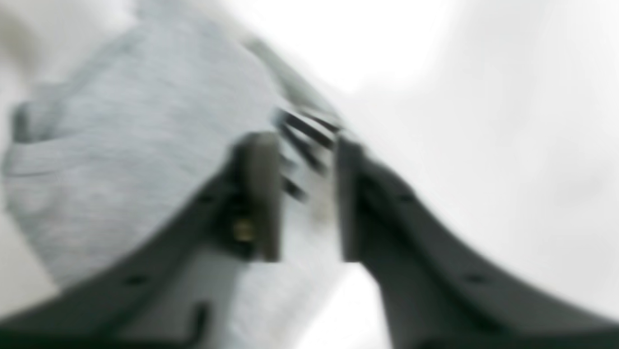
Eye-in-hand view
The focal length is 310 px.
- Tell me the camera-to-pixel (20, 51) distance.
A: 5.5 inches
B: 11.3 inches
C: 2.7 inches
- B
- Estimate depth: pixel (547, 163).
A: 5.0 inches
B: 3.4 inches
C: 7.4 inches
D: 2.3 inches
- C
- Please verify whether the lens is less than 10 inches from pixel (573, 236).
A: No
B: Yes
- B
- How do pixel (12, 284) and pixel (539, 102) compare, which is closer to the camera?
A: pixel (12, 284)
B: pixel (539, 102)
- B
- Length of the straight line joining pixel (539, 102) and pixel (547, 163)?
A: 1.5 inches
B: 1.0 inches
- A
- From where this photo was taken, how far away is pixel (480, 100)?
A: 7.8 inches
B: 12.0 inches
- A
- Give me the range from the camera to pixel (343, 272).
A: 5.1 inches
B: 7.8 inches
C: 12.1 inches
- B
